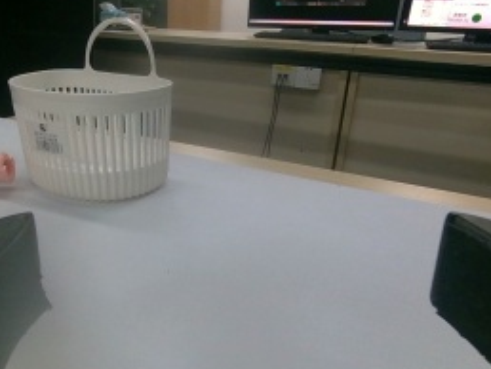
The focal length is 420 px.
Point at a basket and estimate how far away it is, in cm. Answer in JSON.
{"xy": [92, 115], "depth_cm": 34.1}
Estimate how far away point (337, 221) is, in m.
0.357
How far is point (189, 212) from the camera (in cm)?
36.8
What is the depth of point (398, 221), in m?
0.359
